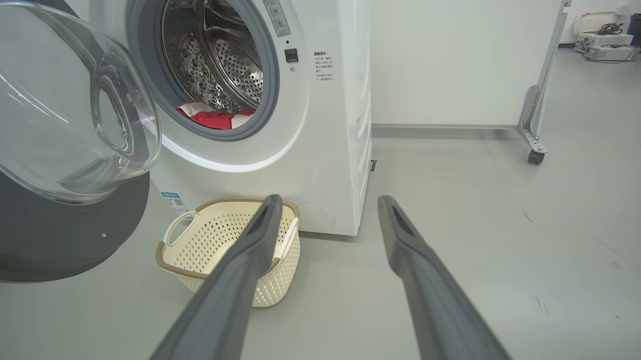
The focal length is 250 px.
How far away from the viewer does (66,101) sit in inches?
12.81

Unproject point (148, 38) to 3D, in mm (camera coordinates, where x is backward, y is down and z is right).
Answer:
(-509, -347, -369)

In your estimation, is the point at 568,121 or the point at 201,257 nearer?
the point at 201,257

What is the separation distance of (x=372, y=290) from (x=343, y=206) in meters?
0.199

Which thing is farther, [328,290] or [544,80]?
[544,80]

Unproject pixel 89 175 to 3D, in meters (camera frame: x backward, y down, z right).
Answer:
(-0.342, -0.035, -0.333)

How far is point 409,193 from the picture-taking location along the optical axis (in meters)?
0.793

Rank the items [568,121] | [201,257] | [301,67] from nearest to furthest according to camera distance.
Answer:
1. [301,67]
2. [201,257]
3. [568,121]

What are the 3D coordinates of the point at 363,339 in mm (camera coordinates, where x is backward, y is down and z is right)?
(-457, 263, 80)

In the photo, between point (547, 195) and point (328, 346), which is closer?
point (328, 346)

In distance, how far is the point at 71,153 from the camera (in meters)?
0.318

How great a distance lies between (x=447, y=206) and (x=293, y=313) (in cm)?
52.7

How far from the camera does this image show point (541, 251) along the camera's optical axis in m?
0.551

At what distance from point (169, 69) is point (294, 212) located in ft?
1.491

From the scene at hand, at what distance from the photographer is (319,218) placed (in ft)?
2.081

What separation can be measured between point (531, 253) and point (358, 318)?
1.418 feet

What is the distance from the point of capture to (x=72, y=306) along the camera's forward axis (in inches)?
23.66

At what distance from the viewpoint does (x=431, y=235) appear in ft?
2.095

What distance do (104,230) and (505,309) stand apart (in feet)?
2.388

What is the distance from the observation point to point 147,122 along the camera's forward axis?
1.413 feet

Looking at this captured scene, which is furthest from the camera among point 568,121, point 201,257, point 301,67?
point 568,121

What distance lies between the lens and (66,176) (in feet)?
1.041

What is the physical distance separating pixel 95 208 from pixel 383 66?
95.2 centimetres
